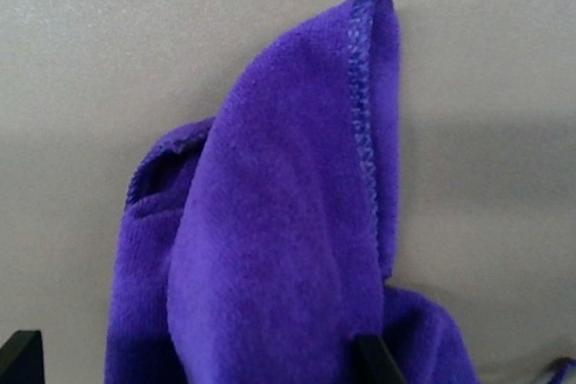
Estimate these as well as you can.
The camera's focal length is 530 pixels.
(1) Do we move right or left to line up with the purple cloth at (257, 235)?
Solution: To grasp the purple cloth, the jaws have to slide right.
(2) Compute the depth of the purple cloth in camera coordinates.
Solution: In camera coordinates, the purple cloth has a depth of 12.5 centimetres.
(3) How far is the purple cloth displaced vertically from the end effector's aim, in the end effector frame?
Solution: To bring the jaws onto the purple cloth vertically in the wrist view, the gripper should travel 4.4 centimetres up.
